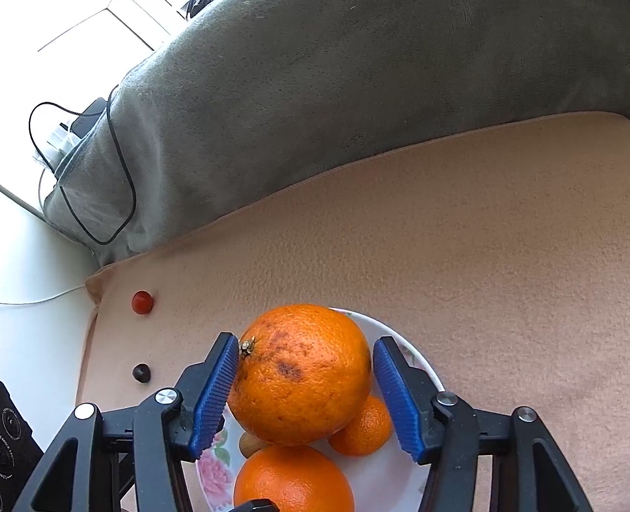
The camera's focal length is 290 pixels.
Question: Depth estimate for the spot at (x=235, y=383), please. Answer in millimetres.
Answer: 113 mm from the camera.

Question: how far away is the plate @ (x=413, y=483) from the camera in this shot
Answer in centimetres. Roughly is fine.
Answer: That's 11 cm.

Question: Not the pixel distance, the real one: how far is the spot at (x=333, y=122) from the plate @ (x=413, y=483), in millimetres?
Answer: It's about 241 mm.

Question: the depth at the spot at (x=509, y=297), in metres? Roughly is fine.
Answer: About 0.15 m.

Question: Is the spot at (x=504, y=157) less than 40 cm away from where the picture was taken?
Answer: yes

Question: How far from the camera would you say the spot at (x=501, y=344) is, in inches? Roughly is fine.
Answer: Roughly 5 in.

